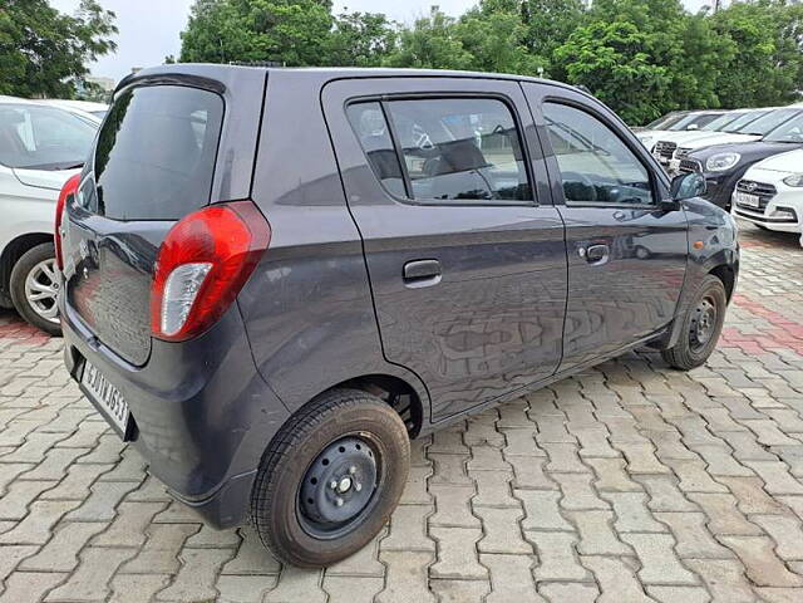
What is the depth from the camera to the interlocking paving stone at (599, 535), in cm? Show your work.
Opposite edges: (569, 513), (630, 552)
Physical span across the line of sight ≈ 28.3 cm
Apparent span = √((630 − 569)² + (552 − 513)²) = 72 px
Focal length ≈ 640 px
Distance from the camera = focal length × physical span ÷ apparent span = 640 × 28.3 ÷ 72 = 251.6 cm
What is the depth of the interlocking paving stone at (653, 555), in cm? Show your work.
Opposite edges: (621, 535), (694, 582)
Physical span across the line of sight ≈ 31.6 cm
Apparent span = √((694 − 621)² + (582 − 535)²) = 87 px
Distance from the camera = focal length × physical span ÷ apparent span = 640 × 31.6 ÷ 87 = 232.5 cm
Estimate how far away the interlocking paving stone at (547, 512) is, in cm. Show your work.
Opposite edges: (514, 490), (573, 529)
Physical span across the line of sight ≈ 28.9 cm
Apparent span = √((573 − 514)² + (529 − 490)²) = 71 px
Distance from the camera = focal length × physical span ÷ apparent span = 640 × 28.9 ÷ 71 = 260.5 cm
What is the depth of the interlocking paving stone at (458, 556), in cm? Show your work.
Opposite edges: (430, 569), (486, 569)
Physical span across the line of sight ≈ 20.9 cm
Apparent span = 486 − 430 = 56 px
Distance from the camera = focal length × physical span ÷ apparent span = 640 × 20.9 ÷ 56 = 238.9 cm
